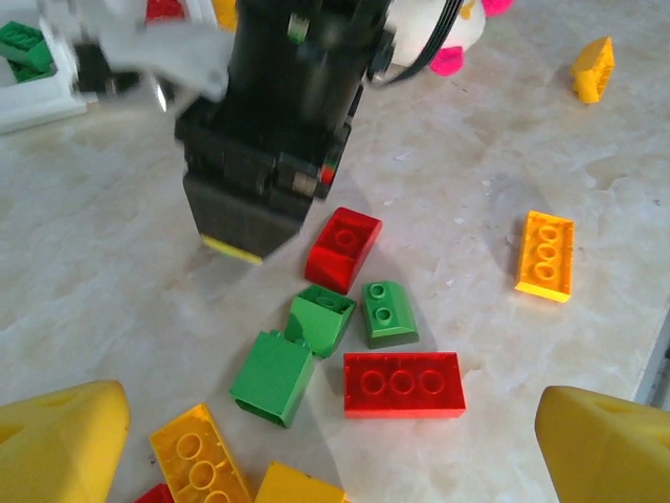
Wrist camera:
Prompt: Working leftmost-first in the camera view, which should be grasped before the other, the red lego at pixel column 387, row 385 or the small orange plastic brick at pixel column 545, row 259?
Response: the red lego

Prompt: Would a gripper entering from the left border of the photo reach the small orange plastic brick at pixel column 545, row 259 sooner than one entering from the right border?
Response: no

Prompt: Trimming the image upward from its lower edge, which of the orange lego at pixel column 199, row 466 or the small orange plastic brick at pixel column 545, row 259 is the last to be trimmed off?
Response: the small orange plastic brick

Prompt: If this image were mirrored top-to-bottom, would the green brick at pixel column 270, row 383 then be to the right or left of the red lego at pixel column 387, row 385?
Response: left

